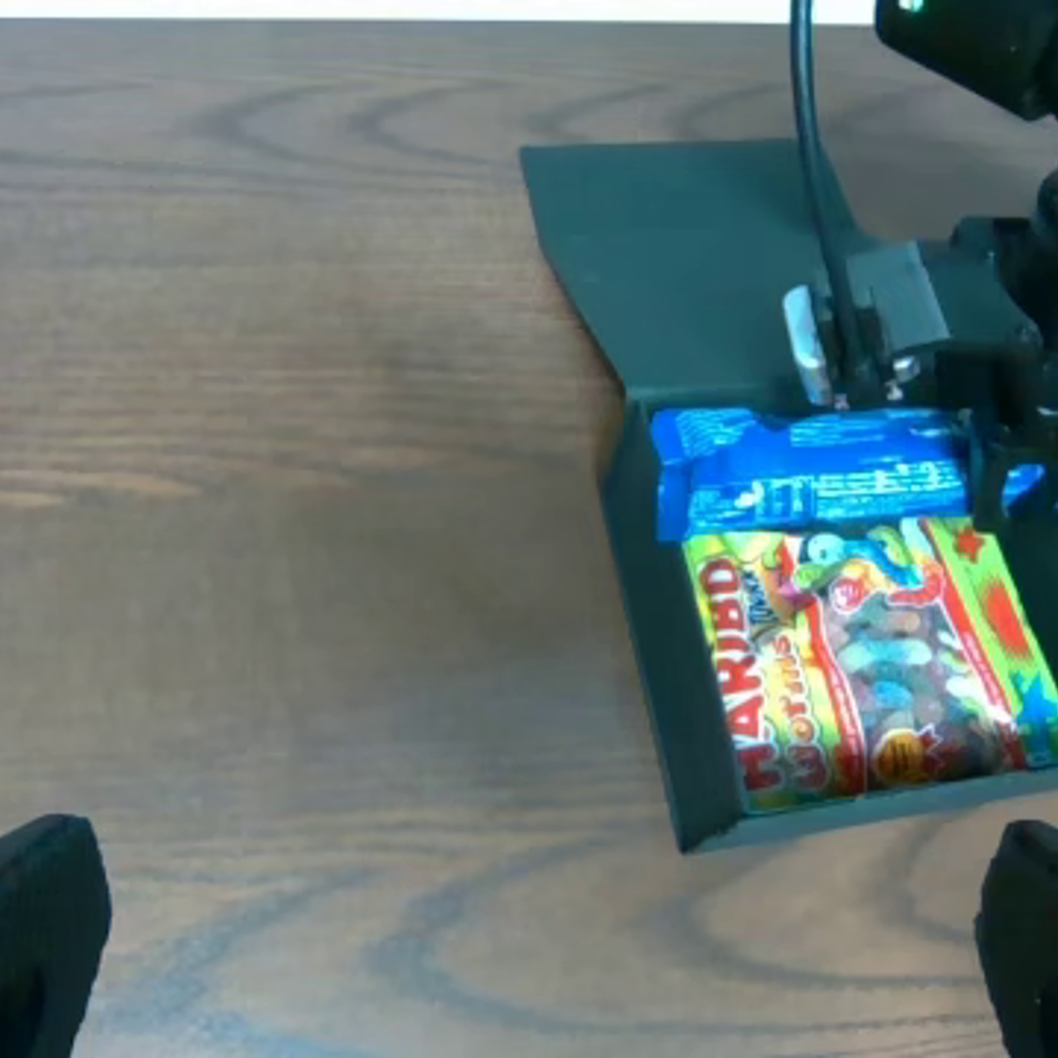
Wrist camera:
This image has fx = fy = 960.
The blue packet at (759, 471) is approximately 4 centimeters in width.
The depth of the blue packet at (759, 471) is 39 centimeters.
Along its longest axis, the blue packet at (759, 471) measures 12 centimeters.
